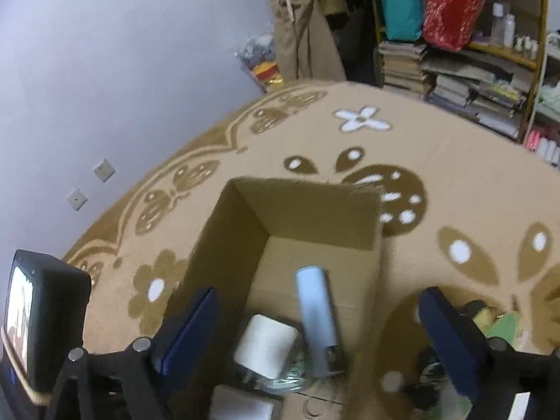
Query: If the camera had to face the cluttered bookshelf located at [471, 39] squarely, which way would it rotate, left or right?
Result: right
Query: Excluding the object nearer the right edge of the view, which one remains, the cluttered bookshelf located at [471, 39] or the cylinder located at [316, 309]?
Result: the cylinder
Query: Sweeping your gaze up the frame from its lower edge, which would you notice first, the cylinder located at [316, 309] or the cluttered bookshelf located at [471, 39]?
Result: the cylinder
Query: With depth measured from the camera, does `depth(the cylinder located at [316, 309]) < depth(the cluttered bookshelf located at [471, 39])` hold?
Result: yes
